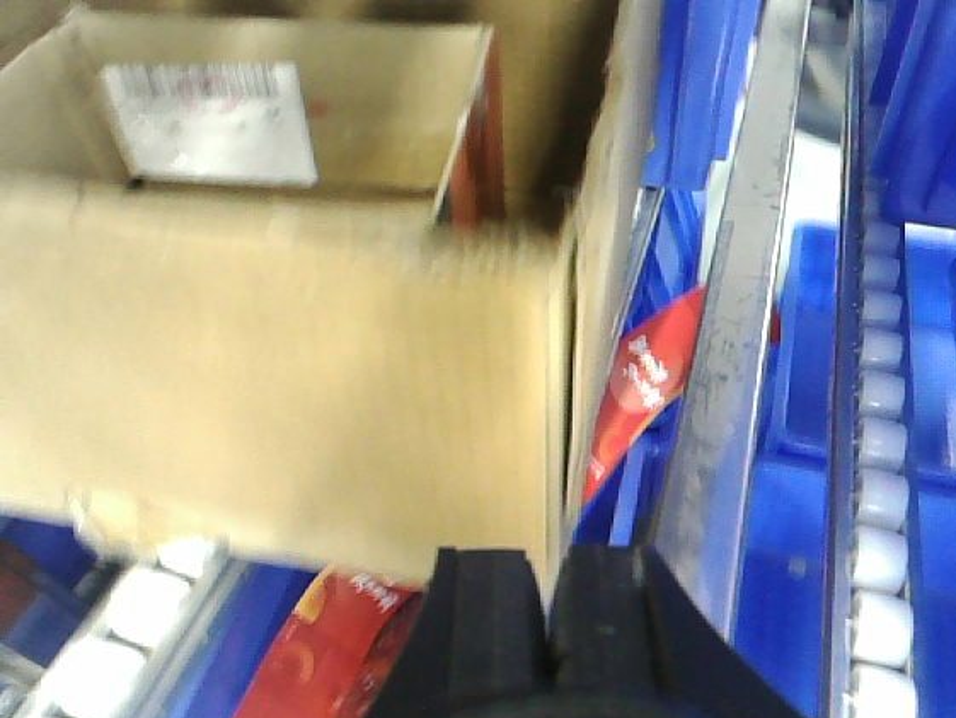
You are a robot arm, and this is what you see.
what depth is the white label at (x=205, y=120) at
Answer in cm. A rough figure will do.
around 41 centimeters
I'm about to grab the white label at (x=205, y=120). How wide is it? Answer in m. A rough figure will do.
around 0.06 meters
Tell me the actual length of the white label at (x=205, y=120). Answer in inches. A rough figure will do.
around 4 inches
